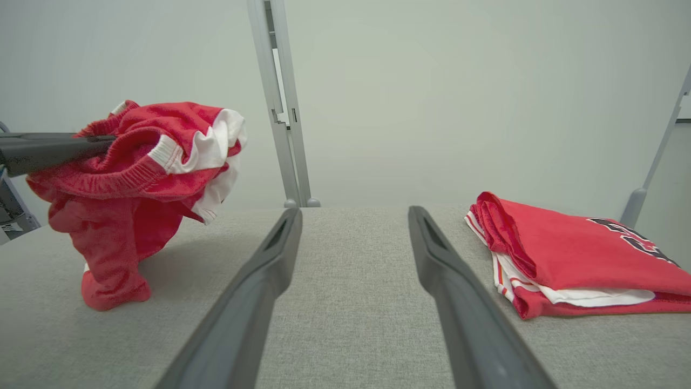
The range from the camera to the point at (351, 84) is 657mm.
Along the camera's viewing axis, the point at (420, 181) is 751mm out.
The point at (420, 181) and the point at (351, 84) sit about 321mm from each other.
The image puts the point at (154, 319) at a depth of 265mm.
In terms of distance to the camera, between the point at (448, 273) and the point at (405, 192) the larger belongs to the point at (405, 192).
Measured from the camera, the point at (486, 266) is 304mm away.
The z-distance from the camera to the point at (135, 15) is 628mm.
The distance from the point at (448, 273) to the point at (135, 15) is 905mm.
